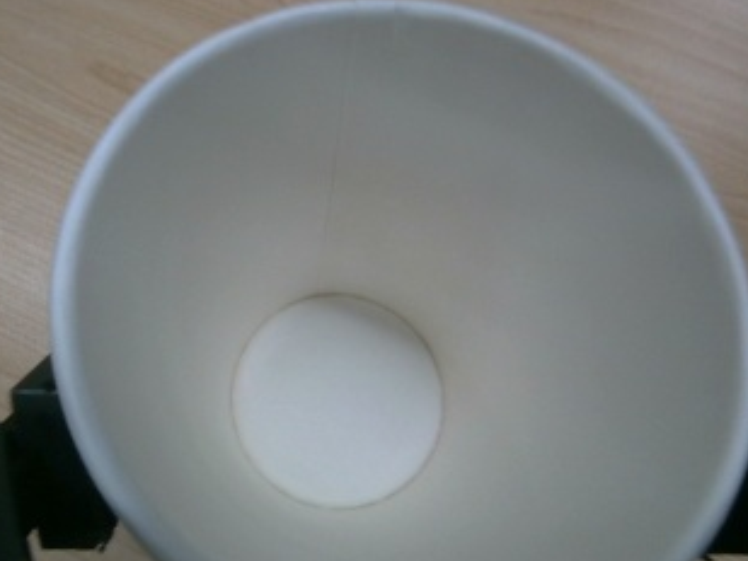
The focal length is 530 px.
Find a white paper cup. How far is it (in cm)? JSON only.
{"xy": [407, 334], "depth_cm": 13.8}
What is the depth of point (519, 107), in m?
0.073
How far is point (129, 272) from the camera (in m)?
0.068
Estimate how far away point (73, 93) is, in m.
0.177
